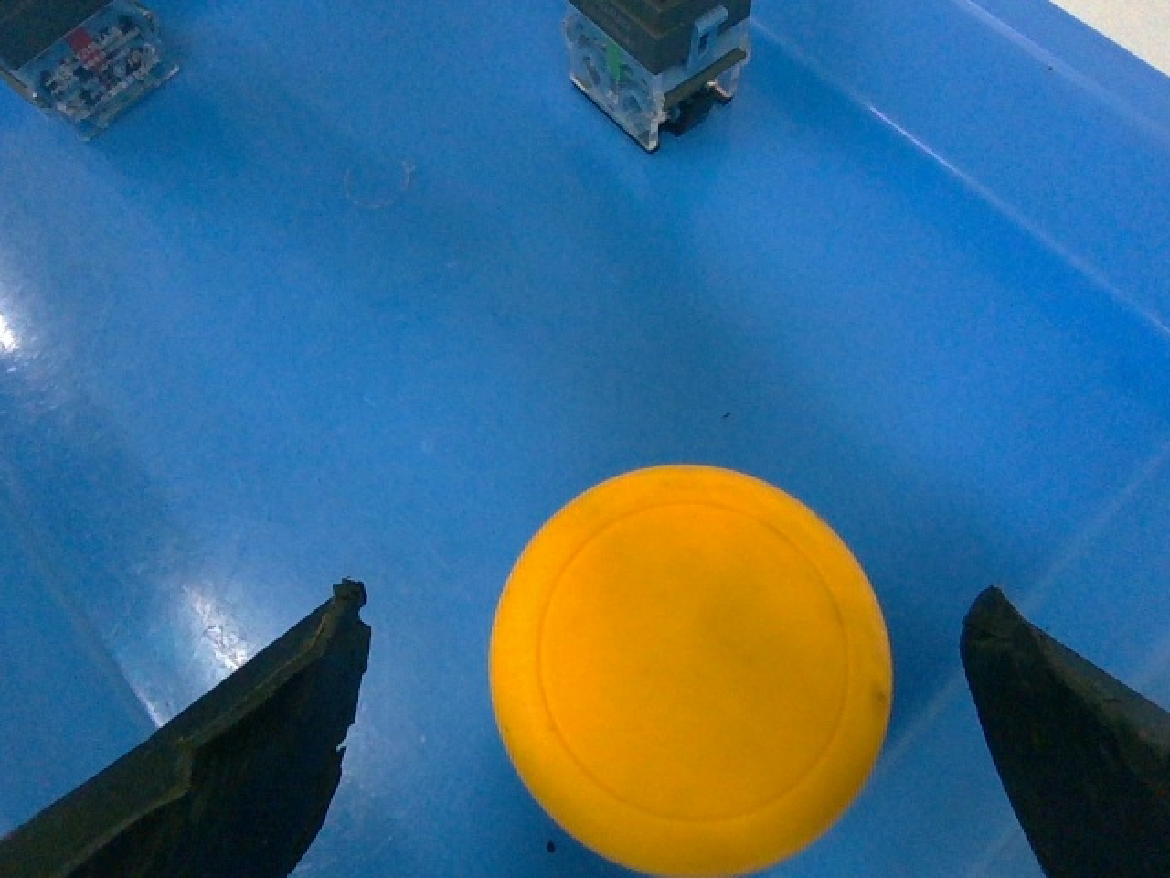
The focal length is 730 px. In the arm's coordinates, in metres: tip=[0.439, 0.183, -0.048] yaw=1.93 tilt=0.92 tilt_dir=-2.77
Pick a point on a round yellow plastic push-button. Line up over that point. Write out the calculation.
Round yellow plastic push-button: pixel (691, 677)
Spot straight below the gripper: (659, 618)
Offset right in the image ≈ 0.000 m
Offset up in the image ≈ -0.011 m
Image right, in the arm's axes = (cos(yaw), sin(yaw)) = (cos(1.93), sin(1.93)) = (-0.352, 0.936)
Image up, in the arm's axes = (-sin(yaw), cos(yaw)) = (-0.936, -0.352)
Move = offset right × image right + offset up × image up = 0.000 × (-0.352, 0.936) + (-0.011) × (-0.936, -0.352) = (0.010, 0.004) m
Goal = tip + move = (0.439, 0.183) + (0.010, 0.004) = (0.449, 0.187) m
Distance to move = √(0.010² + 0.004²) = 0.011 m
Lined up to begin with (within 0.02 m)? 0.011 < 0.02, so yes
